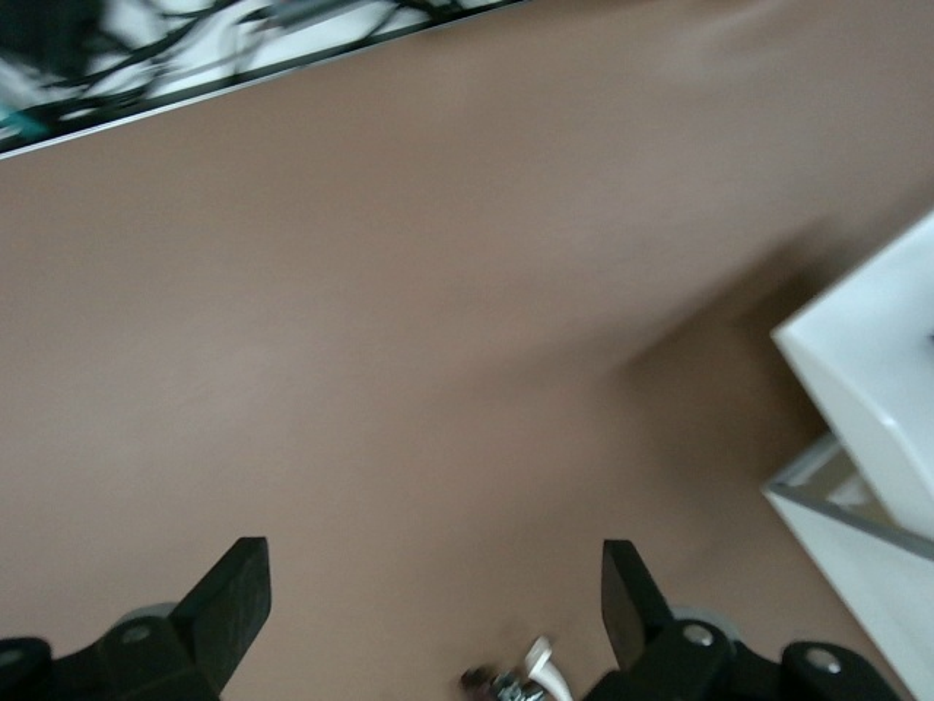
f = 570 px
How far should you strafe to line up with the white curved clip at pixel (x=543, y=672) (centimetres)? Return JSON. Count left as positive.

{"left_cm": -7.8}

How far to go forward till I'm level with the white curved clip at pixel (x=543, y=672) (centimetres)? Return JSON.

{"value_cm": 34.7}

